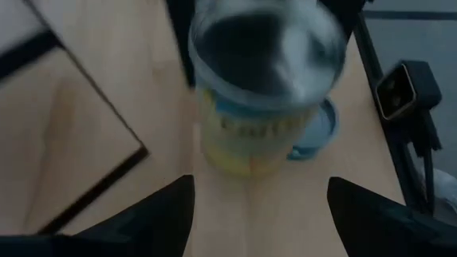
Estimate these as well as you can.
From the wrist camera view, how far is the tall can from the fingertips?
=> 6.6 cm
